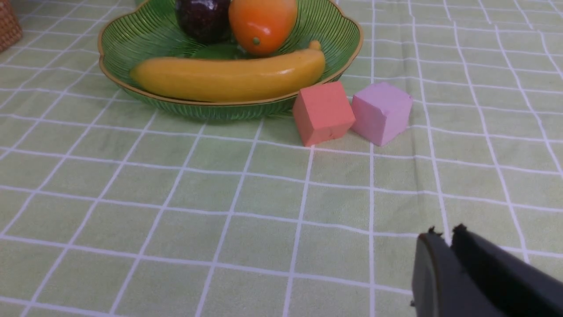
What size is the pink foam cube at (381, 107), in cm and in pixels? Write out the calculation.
True size ≈ 4.7 cm
Edge pixels: (366, 138), (393, 86)
Apparent size = √((393 - 366)² + (138 - 86)²) = 59 px
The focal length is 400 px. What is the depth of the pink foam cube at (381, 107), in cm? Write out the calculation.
Distance = focal length · true size / apparent size = 400 · 4.7 / 59 = 31.9 cm
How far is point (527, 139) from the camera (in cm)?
33.3
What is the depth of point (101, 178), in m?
0.30
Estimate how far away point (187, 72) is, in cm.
33.8
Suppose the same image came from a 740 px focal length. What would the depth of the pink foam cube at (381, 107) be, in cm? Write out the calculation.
Distance = focal length · true size / apparent size = 740 · 4.7 / 59 = 58.9 cm
